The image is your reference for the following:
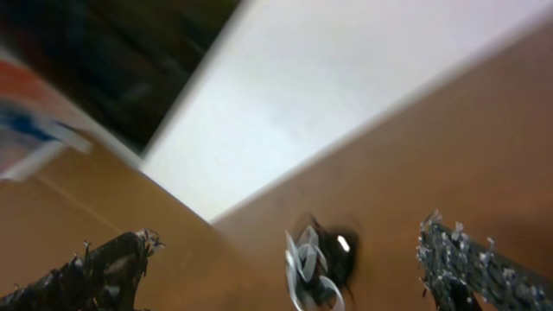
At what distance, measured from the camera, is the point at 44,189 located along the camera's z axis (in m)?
0.871

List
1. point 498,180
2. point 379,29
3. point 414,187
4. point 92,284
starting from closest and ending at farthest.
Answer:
point 92,284 < point 498,180 < point 414,187 < point 379,29

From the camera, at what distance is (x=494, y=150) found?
324mm

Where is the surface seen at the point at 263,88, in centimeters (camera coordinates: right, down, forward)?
(-2.4, -15.8, 67.7)

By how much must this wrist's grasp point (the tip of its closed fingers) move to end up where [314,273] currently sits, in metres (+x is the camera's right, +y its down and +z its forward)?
(0.055, 0.124, 0.278)

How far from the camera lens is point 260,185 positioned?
0.895m

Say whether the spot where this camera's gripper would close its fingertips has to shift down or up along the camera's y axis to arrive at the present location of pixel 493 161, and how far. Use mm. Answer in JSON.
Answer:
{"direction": "up", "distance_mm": 26}

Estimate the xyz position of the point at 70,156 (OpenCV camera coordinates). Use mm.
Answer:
(-705, 9, 962)

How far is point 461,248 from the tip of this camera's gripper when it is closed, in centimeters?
5.5

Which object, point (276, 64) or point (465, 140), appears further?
point (276, 64)

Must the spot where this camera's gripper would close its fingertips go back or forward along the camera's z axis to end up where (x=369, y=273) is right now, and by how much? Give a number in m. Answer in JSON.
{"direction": "forward", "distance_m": 0.245}

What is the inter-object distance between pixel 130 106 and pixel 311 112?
606 mm

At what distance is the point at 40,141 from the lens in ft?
3.057

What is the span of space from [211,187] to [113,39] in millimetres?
543

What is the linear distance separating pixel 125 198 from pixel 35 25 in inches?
23.85

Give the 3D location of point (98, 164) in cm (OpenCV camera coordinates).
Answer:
(-63.2, 3.8, 100.5)

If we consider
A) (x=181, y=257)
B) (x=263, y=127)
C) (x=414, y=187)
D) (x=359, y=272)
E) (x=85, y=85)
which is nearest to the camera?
(x=359, y=272)

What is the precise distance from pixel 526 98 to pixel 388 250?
25.4cm

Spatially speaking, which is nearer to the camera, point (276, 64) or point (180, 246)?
point (276, 64)

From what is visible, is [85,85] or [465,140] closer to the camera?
[465,140]

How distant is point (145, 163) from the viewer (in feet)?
3.504

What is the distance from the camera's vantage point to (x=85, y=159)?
986mm

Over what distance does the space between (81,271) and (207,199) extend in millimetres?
1013

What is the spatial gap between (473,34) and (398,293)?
0.441 m

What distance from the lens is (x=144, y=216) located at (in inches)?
40.14

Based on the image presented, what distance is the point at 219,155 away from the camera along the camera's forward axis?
0.881 metres

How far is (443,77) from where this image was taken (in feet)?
1.716
